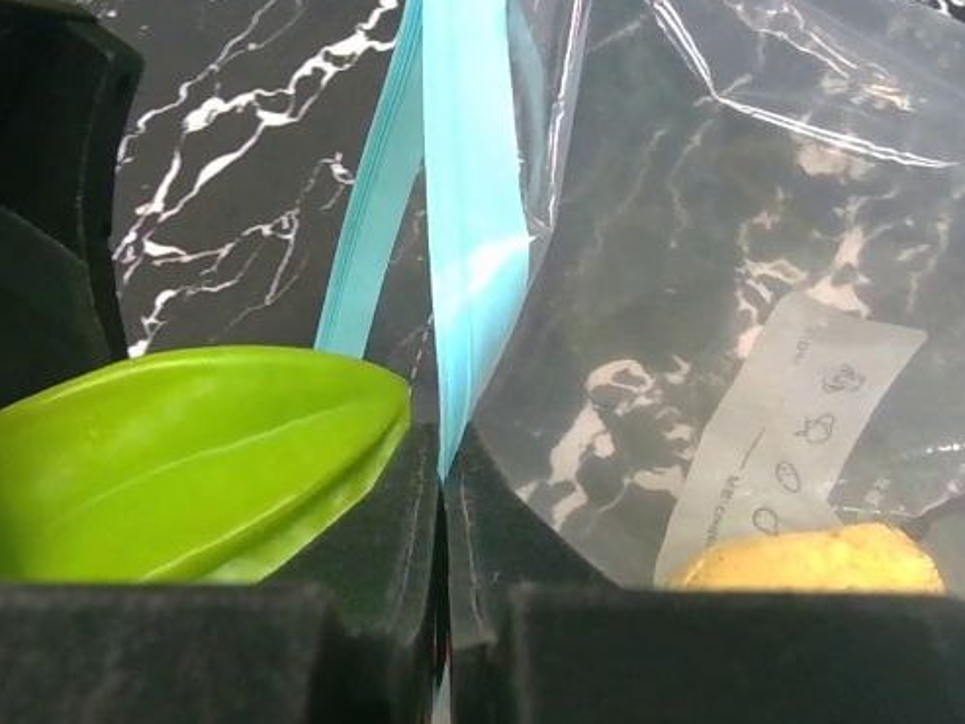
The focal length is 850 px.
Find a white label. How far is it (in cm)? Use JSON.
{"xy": [823, 366], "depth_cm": 28.1}
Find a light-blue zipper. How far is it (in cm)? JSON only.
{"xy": [460, 229], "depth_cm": 13.2}
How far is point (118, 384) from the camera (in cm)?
13.2
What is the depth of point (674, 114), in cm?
31.9
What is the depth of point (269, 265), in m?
0.34
